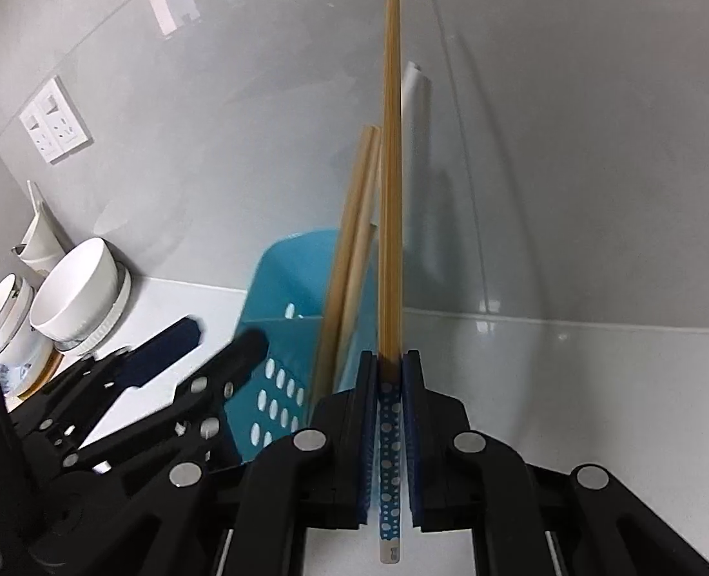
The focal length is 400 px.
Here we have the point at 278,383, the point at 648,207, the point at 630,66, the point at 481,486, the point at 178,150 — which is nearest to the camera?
the point at 481,486

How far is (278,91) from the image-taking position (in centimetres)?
23.1

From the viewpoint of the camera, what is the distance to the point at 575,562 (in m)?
0.051

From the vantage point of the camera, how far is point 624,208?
0.200 meters

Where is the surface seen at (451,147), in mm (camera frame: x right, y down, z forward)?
(57, -83, 220)

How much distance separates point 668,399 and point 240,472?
0.992ft

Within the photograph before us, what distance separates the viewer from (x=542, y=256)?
257 millimetres

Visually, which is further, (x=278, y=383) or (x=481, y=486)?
(x=278, y=383)

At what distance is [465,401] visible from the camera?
29.2cm

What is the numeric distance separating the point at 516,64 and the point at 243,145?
0.202 m

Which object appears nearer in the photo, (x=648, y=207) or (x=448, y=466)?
(x=448, y=466)

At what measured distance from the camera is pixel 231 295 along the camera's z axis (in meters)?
0.464

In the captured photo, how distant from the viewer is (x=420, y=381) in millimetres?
105

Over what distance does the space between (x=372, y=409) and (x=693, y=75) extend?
21.1cm

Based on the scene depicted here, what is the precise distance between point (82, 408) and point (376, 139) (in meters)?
0.190

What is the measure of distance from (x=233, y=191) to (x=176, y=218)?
0.113 meters

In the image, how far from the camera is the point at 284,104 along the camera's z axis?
23.8cm

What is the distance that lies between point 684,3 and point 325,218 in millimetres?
283

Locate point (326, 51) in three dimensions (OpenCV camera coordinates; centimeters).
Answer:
(-1.9, -13.4, 19.8)

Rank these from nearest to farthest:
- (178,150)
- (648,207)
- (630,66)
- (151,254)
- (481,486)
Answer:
(481,486) → (630,66) → (648,207) → (178,150) → (151,254)

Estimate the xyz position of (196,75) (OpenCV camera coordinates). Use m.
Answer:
(-0.117, -0.149, 0.240)

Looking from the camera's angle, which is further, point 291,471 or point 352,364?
point 352,364

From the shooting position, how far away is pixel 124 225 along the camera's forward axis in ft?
1.509
